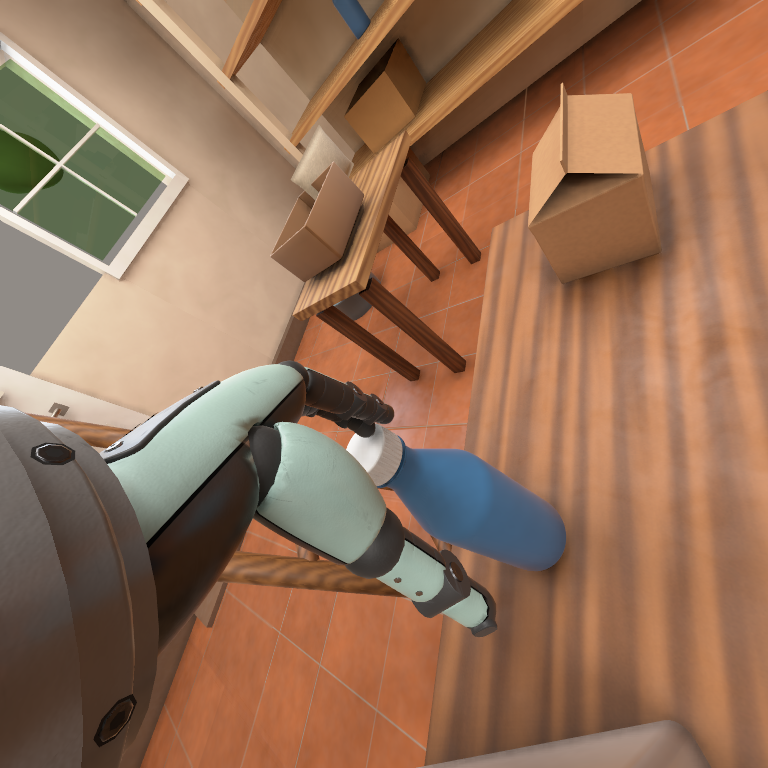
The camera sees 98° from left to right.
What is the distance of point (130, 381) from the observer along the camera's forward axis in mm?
1906

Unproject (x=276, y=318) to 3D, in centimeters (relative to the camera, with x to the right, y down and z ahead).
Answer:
(-85.3, -51.9, 262.1)

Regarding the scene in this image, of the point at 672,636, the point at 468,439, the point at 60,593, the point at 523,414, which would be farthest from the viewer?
the point at 468,439

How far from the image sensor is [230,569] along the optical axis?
636 mm

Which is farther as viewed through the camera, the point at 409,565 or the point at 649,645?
the point at 649,645

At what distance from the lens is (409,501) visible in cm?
20.9

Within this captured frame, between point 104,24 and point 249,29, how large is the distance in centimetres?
134.7

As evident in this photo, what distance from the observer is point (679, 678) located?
0.22m

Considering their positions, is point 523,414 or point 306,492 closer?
point 306,492

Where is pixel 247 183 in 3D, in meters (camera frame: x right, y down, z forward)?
(-1.076, -1.580, 2.605)

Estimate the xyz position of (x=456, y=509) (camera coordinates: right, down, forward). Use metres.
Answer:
(0.046, 0.079, 0.208)

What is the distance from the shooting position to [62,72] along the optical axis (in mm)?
1881

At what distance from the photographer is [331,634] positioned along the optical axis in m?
1.22

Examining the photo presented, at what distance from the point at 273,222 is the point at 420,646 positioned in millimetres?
2919

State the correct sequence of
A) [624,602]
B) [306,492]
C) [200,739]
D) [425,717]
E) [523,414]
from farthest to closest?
[200,739] → [425,717] → [523,414] → [624,602] → [306,492]

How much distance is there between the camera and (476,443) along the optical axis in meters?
0.40

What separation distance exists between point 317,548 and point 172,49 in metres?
3.61

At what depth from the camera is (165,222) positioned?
215.1 cm

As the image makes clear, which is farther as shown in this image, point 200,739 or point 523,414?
point 200,739

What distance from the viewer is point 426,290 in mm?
1767

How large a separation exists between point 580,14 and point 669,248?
7.345ft

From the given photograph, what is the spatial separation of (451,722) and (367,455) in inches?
11.34

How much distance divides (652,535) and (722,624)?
58mm
